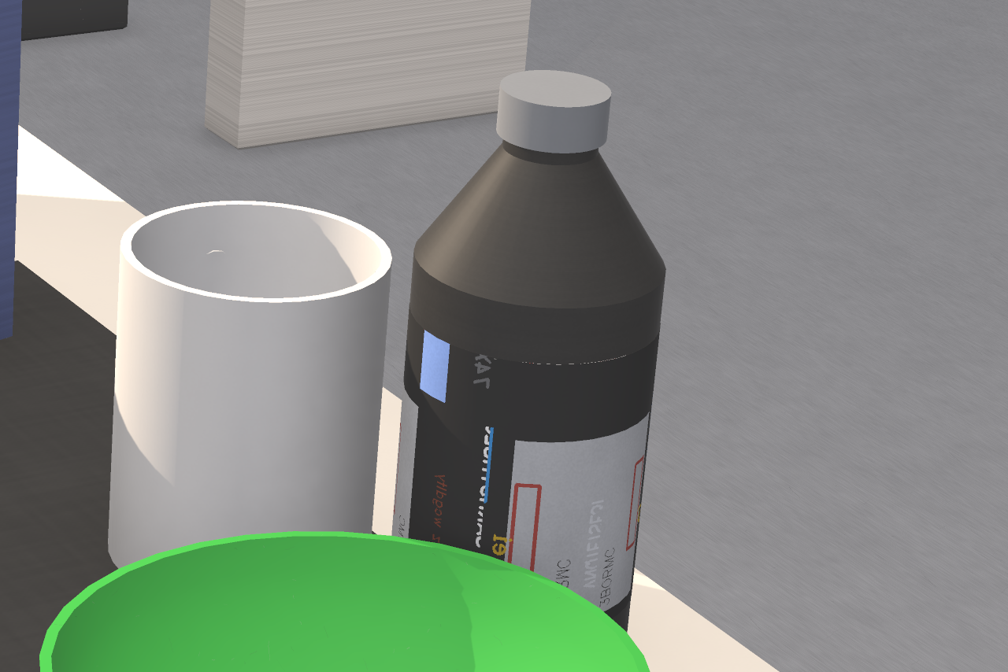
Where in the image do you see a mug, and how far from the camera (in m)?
(246,375), 0.977 m

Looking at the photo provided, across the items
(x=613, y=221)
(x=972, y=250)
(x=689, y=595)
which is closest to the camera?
(x=613, y=221)

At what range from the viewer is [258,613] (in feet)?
3.14

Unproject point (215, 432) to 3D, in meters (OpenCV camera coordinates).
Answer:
(-0.081, 0.027, 0.984)

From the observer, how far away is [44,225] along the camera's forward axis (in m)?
1.27

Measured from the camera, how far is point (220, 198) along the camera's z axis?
3.65 metres

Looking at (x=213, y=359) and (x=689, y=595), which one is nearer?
(x=213, y=359)

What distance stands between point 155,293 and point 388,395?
0.19 m

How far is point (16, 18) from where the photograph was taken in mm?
1126

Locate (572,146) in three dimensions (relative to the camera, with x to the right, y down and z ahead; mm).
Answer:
(18, -50, 938)

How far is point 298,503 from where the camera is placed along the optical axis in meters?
1.00

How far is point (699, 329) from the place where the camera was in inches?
135.24

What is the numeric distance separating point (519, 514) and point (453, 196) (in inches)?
108.95

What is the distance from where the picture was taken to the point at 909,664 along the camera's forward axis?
2826 millimetres

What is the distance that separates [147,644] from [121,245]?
0.411 ft

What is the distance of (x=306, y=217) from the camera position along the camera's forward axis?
1.03 metres

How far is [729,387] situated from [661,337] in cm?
12.3
